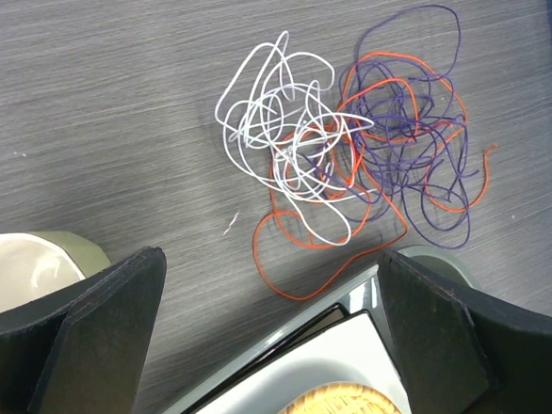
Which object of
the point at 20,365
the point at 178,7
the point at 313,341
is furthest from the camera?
the point at 178,7

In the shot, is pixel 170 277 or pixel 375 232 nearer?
pixel 170 277

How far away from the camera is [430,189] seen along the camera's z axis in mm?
379

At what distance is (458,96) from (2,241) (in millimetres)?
414

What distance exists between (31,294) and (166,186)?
13.3 centimetres

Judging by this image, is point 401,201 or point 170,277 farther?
point 401,201

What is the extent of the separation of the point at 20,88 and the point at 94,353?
292 millimetres

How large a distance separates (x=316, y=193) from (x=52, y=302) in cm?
28.1

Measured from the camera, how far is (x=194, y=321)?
12.67 inches

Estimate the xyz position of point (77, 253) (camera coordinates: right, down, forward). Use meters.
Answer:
(-0.117, 0.028, 0.218)

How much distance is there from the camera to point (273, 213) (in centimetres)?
33.9

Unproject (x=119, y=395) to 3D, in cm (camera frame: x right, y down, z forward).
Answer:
(-4.5, 5.5, 10.6)

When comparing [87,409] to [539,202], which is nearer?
[87,409]

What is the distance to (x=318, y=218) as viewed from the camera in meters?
0.351

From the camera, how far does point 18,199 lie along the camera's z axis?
293 mm

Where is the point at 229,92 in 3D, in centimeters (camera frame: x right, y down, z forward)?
(-4.2, -10.3, 33.5)

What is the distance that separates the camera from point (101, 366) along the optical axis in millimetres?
95

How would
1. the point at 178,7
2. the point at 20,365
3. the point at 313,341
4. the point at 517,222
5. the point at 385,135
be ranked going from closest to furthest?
1. the point at 20,365
2. the point at 313,341
3. the point at 178,7
4. the point at 385,135
5. the point at 517,222

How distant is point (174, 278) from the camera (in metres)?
0.319

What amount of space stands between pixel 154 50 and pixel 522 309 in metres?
0.329

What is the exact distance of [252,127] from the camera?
0.340m

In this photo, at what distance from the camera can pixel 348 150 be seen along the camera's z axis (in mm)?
360

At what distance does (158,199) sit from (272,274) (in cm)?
12.1
